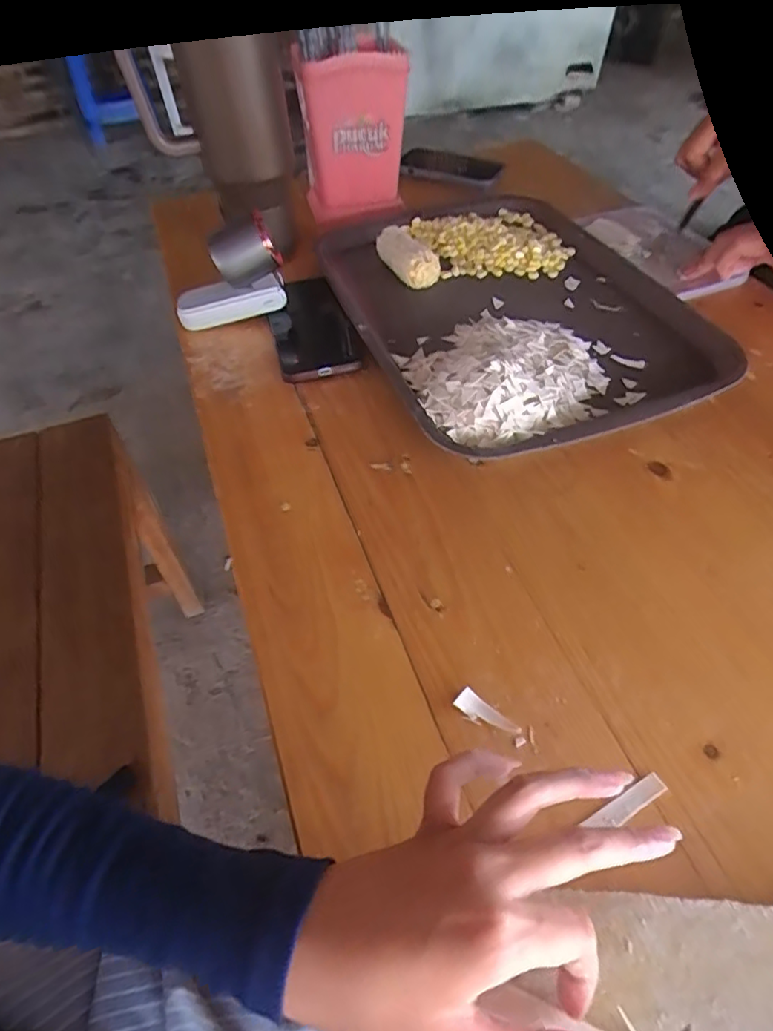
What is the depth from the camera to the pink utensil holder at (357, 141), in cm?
70.1
